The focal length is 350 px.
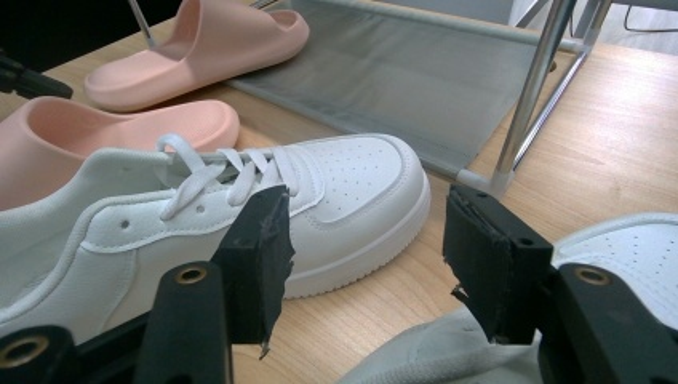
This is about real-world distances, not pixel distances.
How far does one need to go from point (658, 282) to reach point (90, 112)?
40.3cm

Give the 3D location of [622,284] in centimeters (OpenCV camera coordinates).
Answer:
(5.3, 1.7, 6.4)

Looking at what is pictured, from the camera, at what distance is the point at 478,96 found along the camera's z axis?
0.35m

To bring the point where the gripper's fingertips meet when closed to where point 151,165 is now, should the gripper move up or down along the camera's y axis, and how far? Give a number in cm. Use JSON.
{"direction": "up", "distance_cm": 2.0}

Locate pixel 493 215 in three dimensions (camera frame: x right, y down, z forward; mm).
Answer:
(37, 6, 84)

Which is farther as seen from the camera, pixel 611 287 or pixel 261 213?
pixel 261 213

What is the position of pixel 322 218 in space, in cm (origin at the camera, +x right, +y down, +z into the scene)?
(-0.9, 1.5, 19.2)

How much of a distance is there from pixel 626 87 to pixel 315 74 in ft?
1.05

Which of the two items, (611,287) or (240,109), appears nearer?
(611,287)

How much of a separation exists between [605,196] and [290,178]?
234mm

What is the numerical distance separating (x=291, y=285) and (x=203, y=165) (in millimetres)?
86

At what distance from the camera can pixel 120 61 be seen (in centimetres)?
41.3

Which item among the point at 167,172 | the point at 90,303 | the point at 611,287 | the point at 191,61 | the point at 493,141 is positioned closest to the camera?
the point at 611,287

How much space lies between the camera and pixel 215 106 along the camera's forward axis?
0.33 metres

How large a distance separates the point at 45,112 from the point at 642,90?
1.725 ft

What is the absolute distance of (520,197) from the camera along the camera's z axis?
0.26 metres

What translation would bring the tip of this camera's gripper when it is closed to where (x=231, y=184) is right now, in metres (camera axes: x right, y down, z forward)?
(-0.065, -0.010, 0.071)

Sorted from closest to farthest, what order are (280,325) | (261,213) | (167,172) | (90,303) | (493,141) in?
(261,213) < (90,303) < (167,172) < (280,325) < (493,141)

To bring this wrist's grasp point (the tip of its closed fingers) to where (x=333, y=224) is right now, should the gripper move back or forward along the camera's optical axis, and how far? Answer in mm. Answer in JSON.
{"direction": "forward", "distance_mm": 81}

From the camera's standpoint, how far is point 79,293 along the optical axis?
14.8cm

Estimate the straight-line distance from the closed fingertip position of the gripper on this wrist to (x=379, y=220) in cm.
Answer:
9.4

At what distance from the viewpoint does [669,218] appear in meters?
0.17

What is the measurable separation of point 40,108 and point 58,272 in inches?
7.35

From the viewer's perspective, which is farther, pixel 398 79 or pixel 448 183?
pixel 398 79

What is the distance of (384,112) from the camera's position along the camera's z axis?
34.3 centimetres

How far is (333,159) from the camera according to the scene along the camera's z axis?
0.22 m

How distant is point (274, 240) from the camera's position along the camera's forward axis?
81mm
